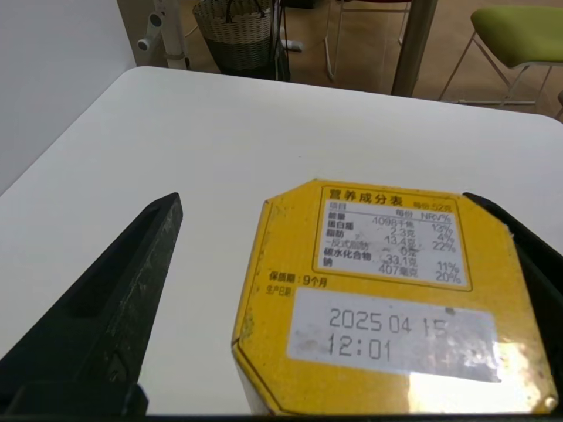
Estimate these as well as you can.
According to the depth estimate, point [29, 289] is 30.4cm from the camera.
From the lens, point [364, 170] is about 42.2cm away.
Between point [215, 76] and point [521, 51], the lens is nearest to point [215, 76].
